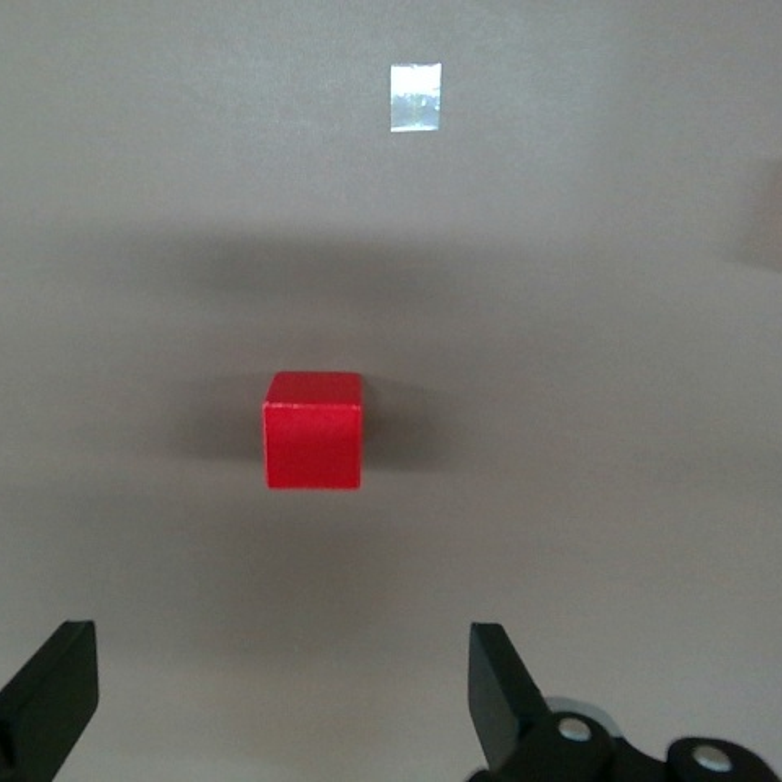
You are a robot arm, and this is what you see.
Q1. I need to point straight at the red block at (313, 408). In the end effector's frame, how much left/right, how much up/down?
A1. right 0.005 m; up 0.044 m

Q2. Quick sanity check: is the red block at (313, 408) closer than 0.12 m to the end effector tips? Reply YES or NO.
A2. NO

